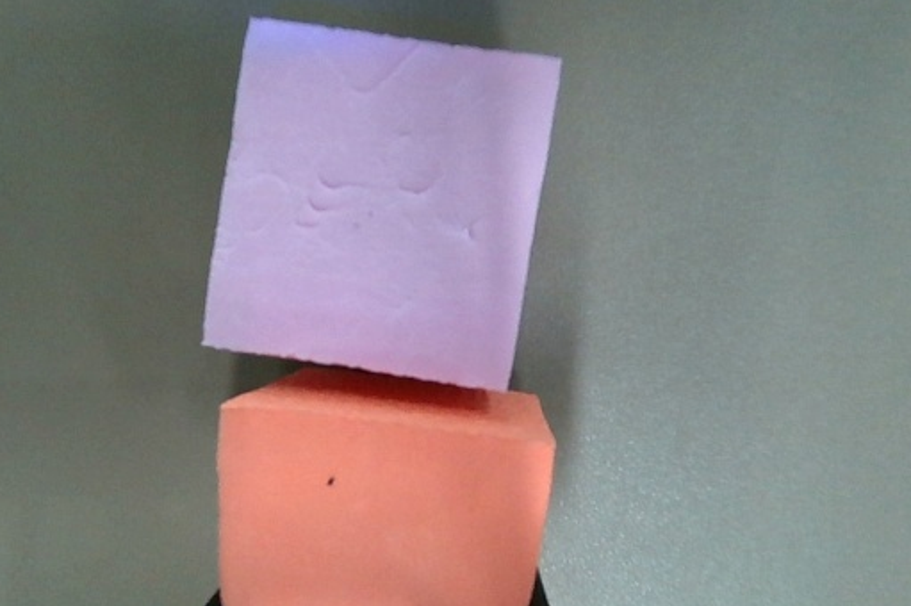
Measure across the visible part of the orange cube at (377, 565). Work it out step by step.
Physical size ~ 5.5 cm
Endpoints: (219, 552), (534, 578)
Size in the image = sqrt((534 - 219)**2 + (578 - 552)**2) = 316 px
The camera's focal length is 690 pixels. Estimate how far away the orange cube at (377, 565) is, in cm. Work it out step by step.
Depth = focal length * physical size / size in the image = 690 * 5.5 / 316 = 12.0 cm
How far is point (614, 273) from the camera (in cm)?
18.4
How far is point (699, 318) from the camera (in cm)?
18.4
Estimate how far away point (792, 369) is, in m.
0.183
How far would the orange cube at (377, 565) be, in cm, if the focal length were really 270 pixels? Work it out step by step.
Depth = focal length * physical size / size in the image = 270 * 5.5 / 316 = 4.7 cm
